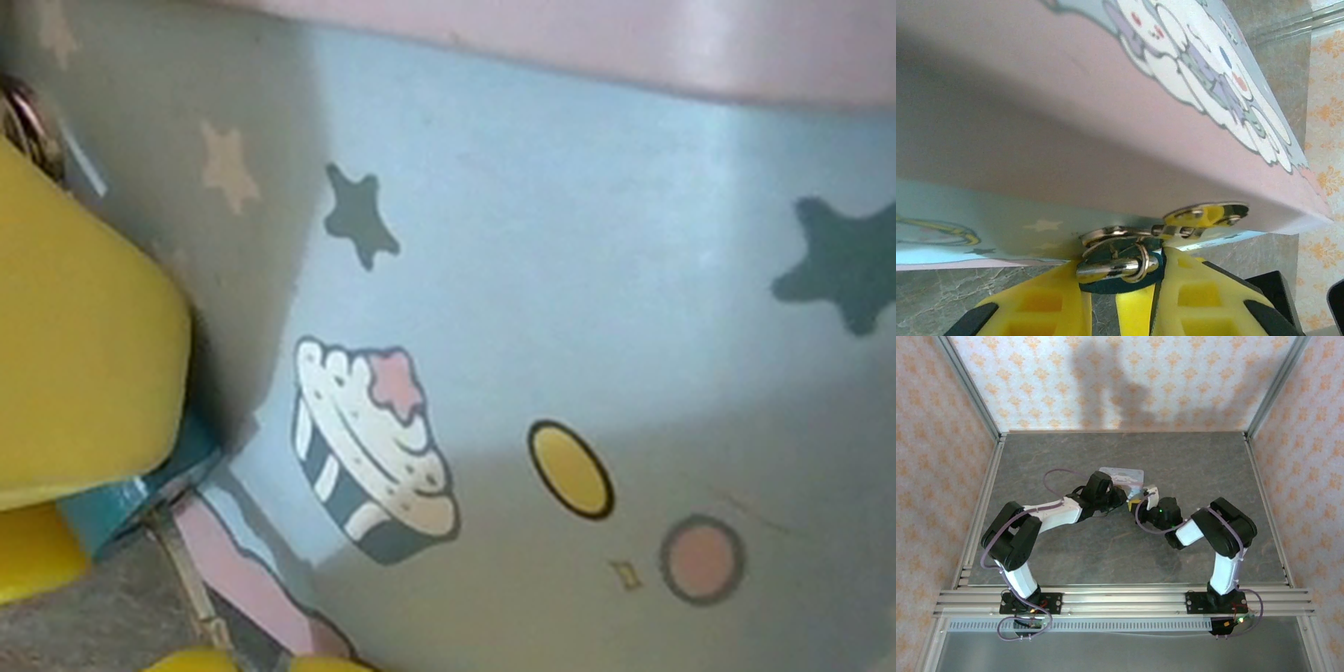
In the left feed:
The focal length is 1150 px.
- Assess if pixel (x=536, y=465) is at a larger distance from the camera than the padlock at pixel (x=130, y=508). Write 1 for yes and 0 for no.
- 0
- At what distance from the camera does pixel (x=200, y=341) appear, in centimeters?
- Estimated at 9.0 cm.
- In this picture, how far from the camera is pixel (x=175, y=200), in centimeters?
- It's roughly 8.7 cm from the lens.
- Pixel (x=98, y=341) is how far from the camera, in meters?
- 0.081 m from the camera.
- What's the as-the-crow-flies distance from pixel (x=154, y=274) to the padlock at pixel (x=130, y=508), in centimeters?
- Estimated: 1.9 cm.
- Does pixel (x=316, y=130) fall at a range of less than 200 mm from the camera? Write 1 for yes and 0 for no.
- 1
